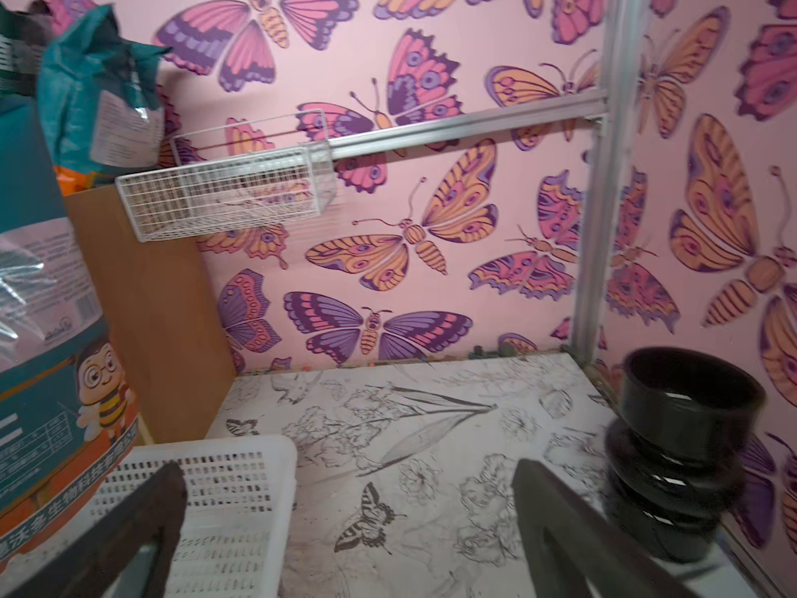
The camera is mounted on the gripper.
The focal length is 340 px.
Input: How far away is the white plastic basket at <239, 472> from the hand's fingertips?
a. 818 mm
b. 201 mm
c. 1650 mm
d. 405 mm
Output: d.
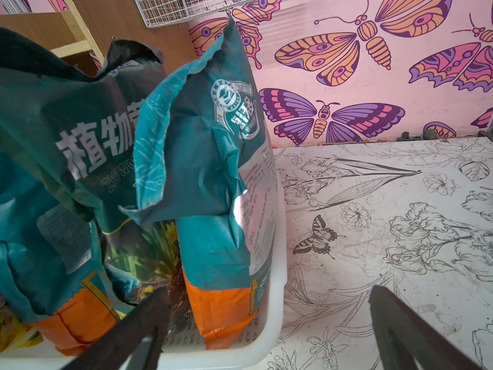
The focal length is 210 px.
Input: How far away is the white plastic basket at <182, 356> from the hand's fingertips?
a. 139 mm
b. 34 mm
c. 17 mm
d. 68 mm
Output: a.
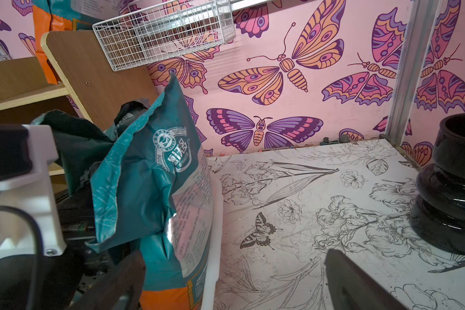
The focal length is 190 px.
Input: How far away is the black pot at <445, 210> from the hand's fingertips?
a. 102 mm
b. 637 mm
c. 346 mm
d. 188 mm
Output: c.
